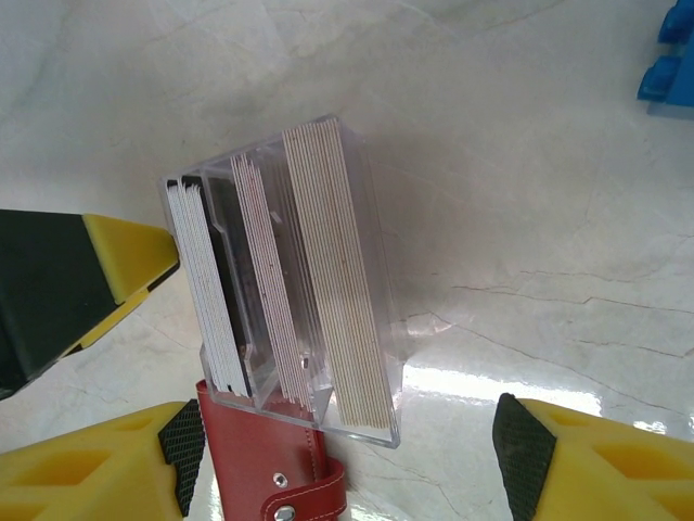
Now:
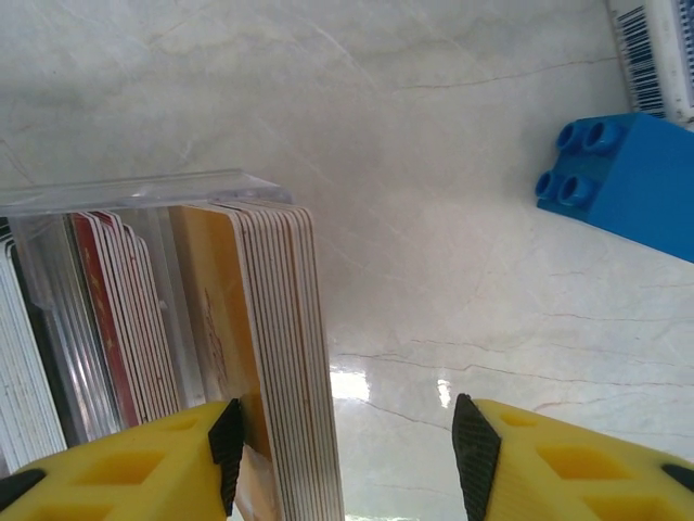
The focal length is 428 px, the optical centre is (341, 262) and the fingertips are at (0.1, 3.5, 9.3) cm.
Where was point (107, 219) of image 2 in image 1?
[239, 157]
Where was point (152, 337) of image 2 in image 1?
[268, 234]
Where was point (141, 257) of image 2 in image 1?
[259, 180]
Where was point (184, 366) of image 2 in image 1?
[294, 258]
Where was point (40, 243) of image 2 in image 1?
[220, 188]
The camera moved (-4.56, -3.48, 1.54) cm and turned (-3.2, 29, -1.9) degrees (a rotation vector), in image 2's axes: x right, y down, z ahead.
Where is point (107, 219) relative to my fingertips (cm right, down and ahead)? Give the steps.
Same point in image 1: (239, 157)
Lens distortion: small
Without the rotation = (239, 157) rotated by (3.2, -29, 1.9) degrees = (-49, 84)
Shift in x = -49 − 107 = -156 px
Pixels from centre = -49 − 341 = -390 px
Depth = (focal length × move right − pixels from centre × move ahead) ÷ shift = (428 × (-4.56) − (-390) × 1.54) ÷ (-156) = (-1951.68 − (-600.6)) ÷ (-156) = -1351.08 ÷ (-156) = 8.7 cm
Right of the camera = (x − centre x) × depth ÷ focal length = (107 − 341) × 8.7 ÷ 428 = -4.8 cm
Down from the camera = (y − centre y) × depth ÷ focal length = (219 − 262) × 8.7 ÷ 428 = -0.9 cm
From the fingertips = (right, down, depth) − fingertips = (-4.8, -0.9, 8.7) − (0.1, 3.5, 9.3) = (-4.9, -4.4, -0.6) cm
Would the fingertips close on that exact spot? no
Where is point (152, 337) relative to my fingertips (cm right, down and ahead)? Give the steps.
Same point in image 1: (268, 234)
Lens distortion: small
Without the rotation = (268, 234) rotated by (3.2, -29, 1.9) degrees = (-1, 191)
Shift in x = -1 − 152 = -153 px
Pixels from centre = -1 − 341 = -342 px
Depth = (focal length × move right − pixels from centre × move ahead) ÷ shift = (428 × (-4.56) − (-342) × 1.54) ÷ (-153) = (-1951.68 − (-526.68)) ÷ (-153) = -1425 ÷ (-153) = 9.3 cm
Right of the camera = (x − centre x) × depth ÷ focal length = (152 − 341) × 9.3 ÷ 428 = -4.1 cm
Down from the camera = (y − centre y) × depth ÷ focal length = (337 − 262) × 9.3 ÷ 428 = 1.6 cm
From the fingertips = (right, down, depth) − fingertips = (-4.1, 1.6, 9.3) − (0.1, 3.5, 9.3) = (-4.2, -1.9, 0.0) cm
Would the fingertips close on that exact spot? maybe
